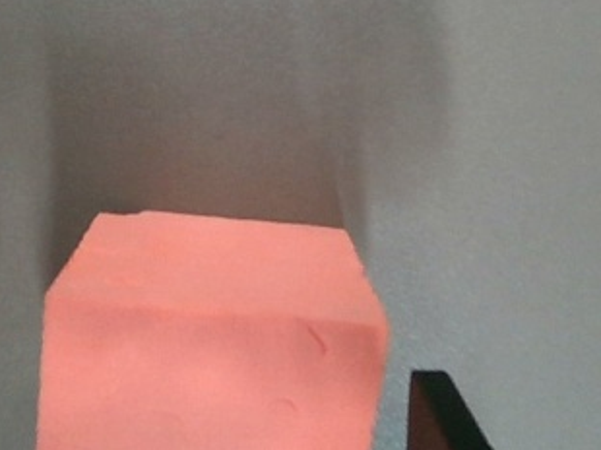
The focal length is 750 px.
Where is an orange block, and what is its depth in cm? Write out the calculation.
Pixel: (202, 419)
Endpoints: (40, 393), (377, 414)
Size in pixels = √((377 − 40)² + (414 − 393)²) = 338 px
Actual size ≈ 6.2 cm
Depth = focal length × actual size ÷ size in pixels = 750 × 6.2 ÷ 338 = 13.8 cm
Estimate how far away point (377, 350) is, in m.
0.134
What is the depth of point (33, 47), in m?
0.186
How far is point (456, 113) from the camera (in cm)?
18.7
